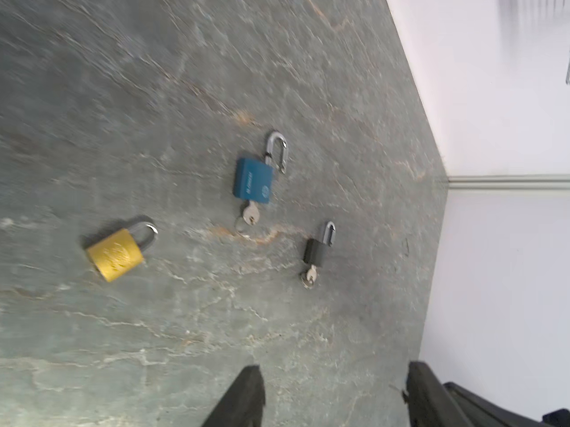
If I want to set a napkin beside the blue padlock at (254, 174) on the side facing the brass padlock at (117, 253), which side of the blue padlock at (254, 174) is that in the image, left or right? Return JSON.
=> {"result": "left"}
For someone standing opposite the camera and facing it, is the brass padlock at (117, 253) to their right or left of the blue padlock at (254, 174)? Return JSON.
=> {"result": "right"}
